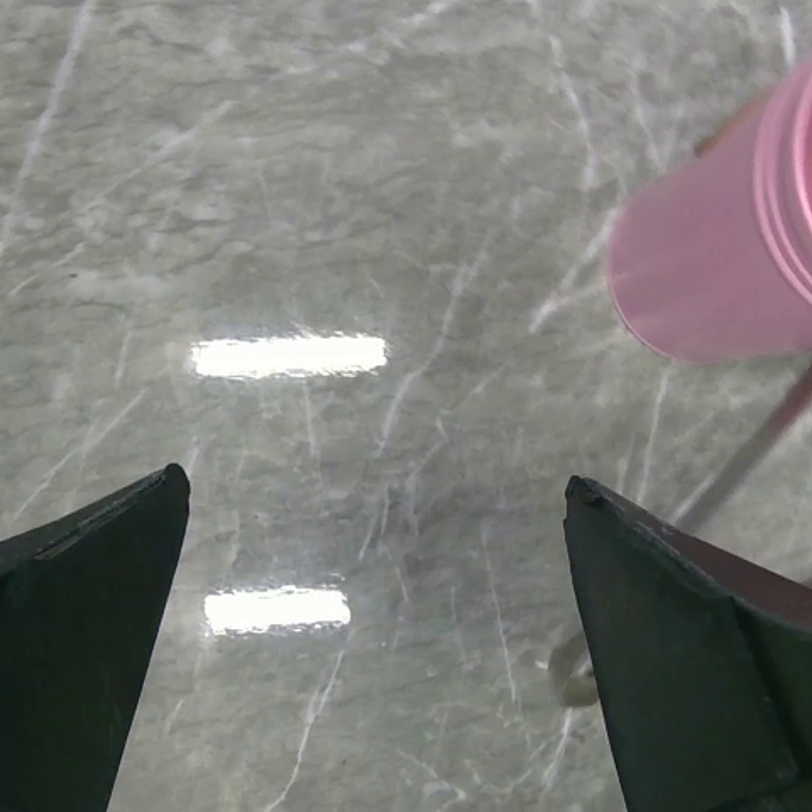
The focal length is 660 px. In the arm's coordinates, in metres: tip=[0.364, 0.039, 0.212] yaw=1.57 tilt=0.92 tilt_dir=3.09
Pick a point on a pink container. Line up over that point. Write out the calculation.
Pink container: pixel (792, 241)
Where the gripper would land: (365, 457)
Offset right in the image ≈ 0.137 m
Offset up in the image ≈ 0.077 m
Image right, in the arm's axes = (cos(yaw), sin(yaw)) = (cos(1.57), sin(1.57)) = (0.001, 1.000)
Image up, in the arm's axes = (-sin(yaw), cos(yaw)) = (-1.000, 0.001)
Move = offset right × image right + offset up × image up = 0.137 × (0.001, 1.000) + 0.077 × (-1.000, 0.001) = (-0.077, 0.137) m
Target = tip + move = (0.364, 0.039) + (-0.077, 0.137) = (0.287, 0.176) m
Length of the move = √((-0.077)² + 0.137²) = 0.157 m
Lined up before the move (within 0.02 m)? 0.157 ≥ 0.02, so no
